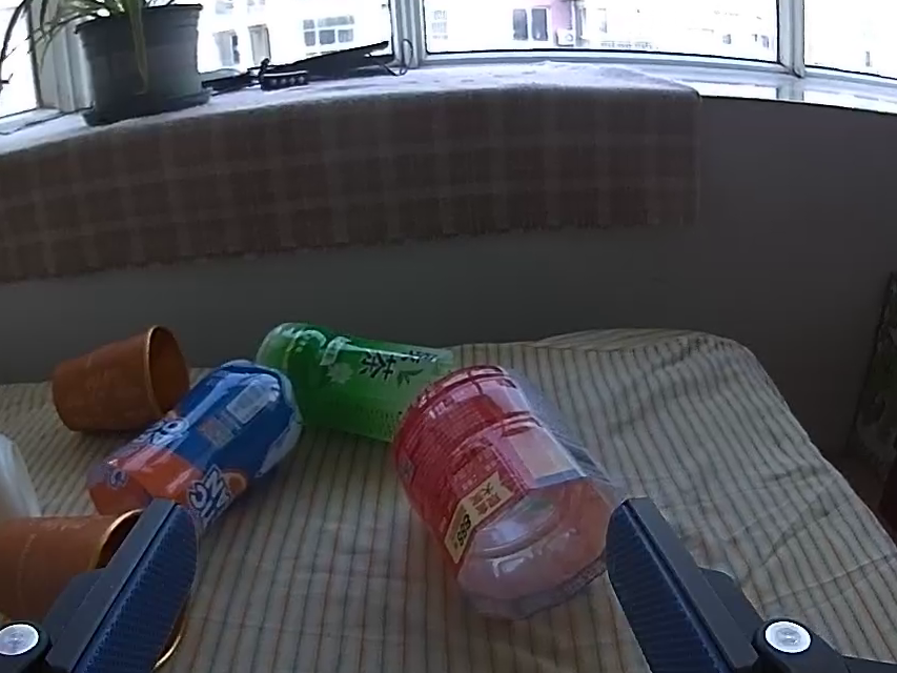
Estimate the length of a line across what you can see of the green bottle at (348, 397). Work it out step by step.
Real size ~ 5.5 cm
Edge pixels: (342, 430), (359, 339)
Apparent size = sqrt((359 - 342)**2 + (430 - 339)**2) = 93 px
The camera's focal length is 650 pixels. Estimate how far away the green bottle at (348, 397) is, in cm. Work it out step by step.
Depth = focal length * real size / apparent size = 650 * 5.5 / 93 = 38.4 cm
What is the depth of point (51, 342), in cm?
59.7
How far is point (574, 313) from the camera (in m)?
0.600
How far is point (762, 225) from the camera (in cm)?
57.0
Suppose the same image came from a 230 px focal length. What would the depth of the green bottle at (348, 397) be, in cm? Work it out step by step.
Depth = focal length * real size / apparent size = 230 * 5.5 / 93 = 13.6 cm
